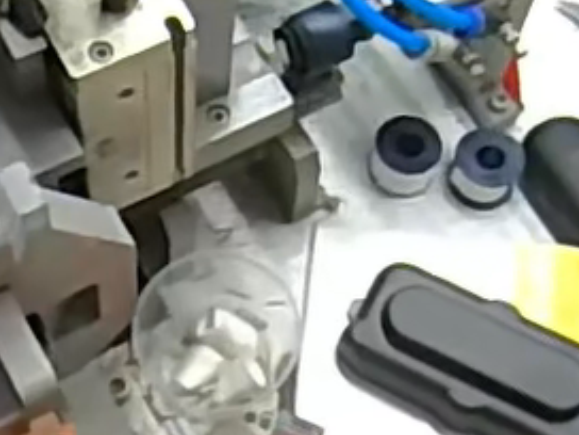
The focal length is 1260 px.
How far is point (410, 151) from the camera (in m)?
0.546
